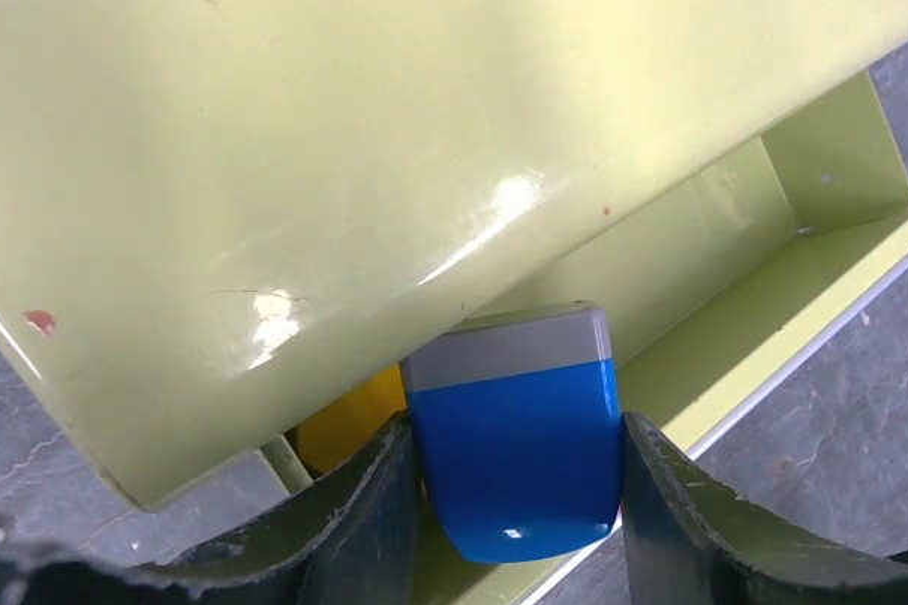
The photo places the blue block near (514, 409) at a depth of 13.2 centimetres.
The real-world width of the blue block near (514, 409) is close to 4.1 centimetres.
